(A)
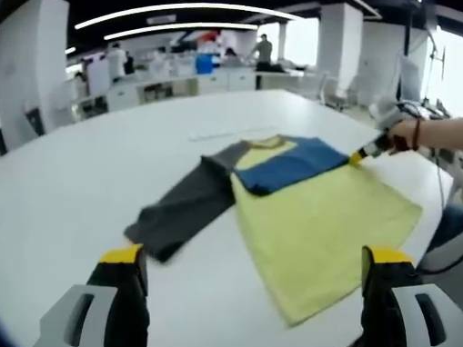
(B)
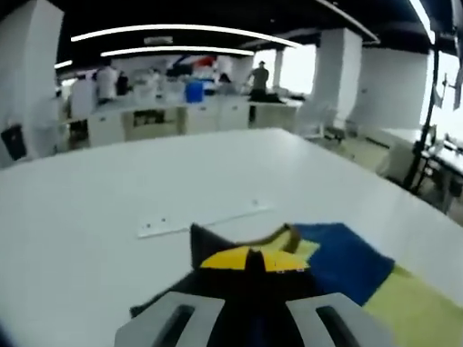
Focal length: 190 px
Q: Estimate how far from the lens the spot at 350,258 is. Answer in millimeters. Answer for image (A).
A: Its depth is about 219 millimetres.
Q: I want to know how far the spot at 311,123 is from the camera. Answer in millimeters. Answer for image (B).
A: Close to 2350 millimetres.
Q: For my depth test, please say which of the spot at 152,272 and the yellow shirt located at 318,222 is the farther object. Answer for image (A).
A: The yellow shirt located at 318,222 is farther.
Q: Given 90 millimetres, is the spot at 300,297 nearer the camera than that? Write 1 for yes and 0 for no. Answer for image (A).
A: 0
